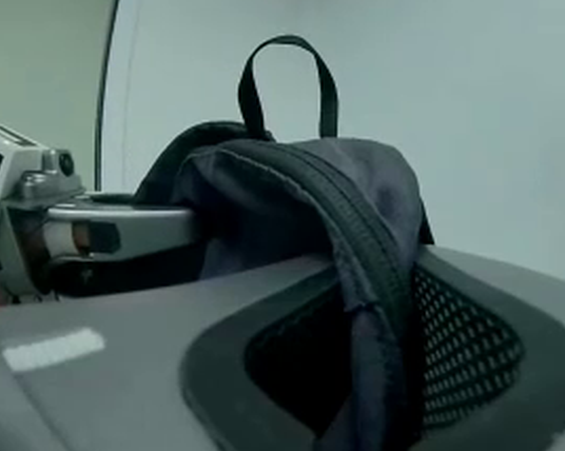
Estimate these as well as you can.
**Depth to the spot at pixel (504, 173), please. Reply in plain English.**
The z-distance from the camera to the spot at pixel (504, 173) is 0.897 meters.

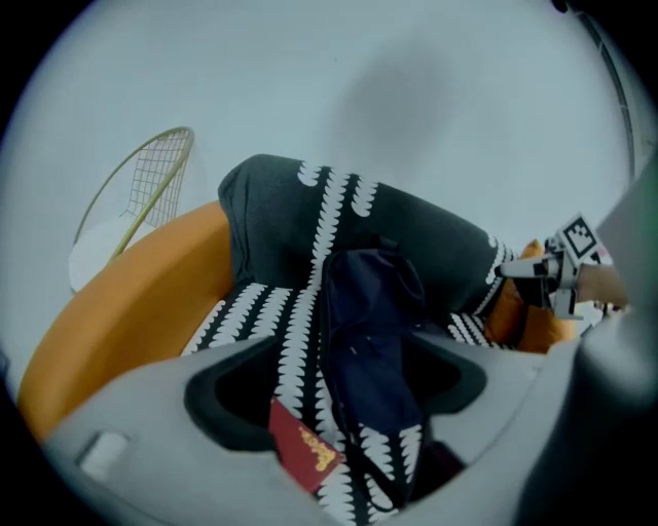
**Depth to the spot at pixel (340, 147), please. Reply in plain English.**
The z-distance from the camera to the spot at pixel (340, 147) is 0.322 meters.

